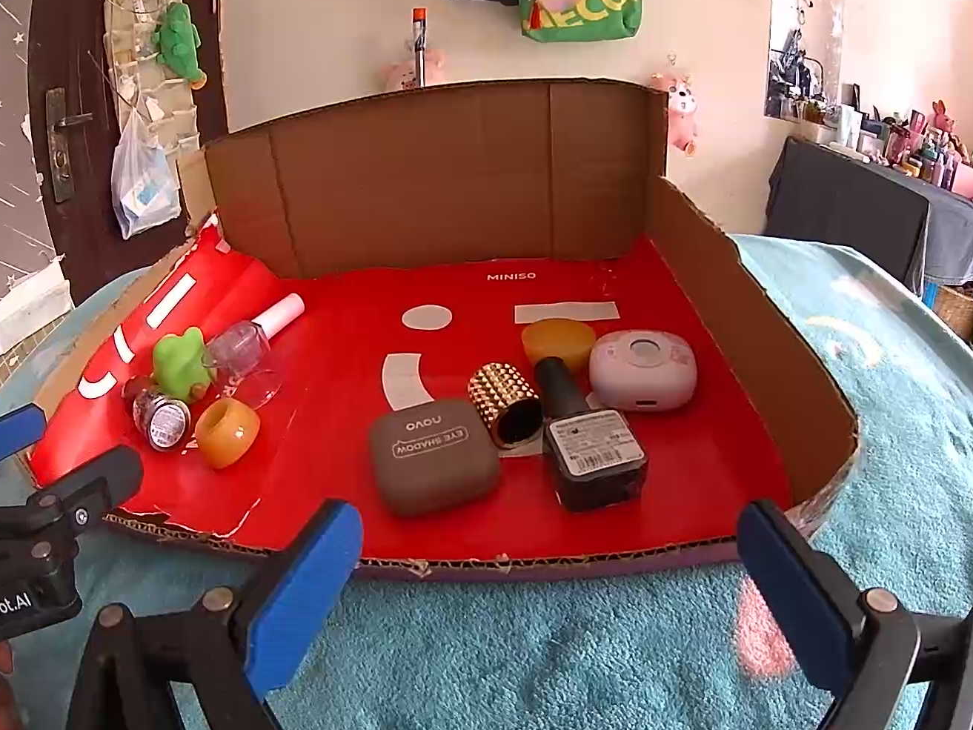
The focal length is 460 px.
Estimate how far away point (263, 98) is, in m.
1.022
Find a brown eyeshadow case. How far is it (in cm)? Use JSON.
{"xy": [433, 453], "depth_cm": 16.5}
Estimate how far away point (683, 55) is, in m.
1.061
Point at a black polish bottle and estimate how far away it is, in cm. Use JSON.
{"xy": [593, 456], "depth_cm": 16.1}
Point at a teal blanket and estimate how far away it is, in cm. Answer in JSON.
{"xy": [602, 700], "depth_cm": 11.0}
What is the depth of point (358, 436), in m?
0.194
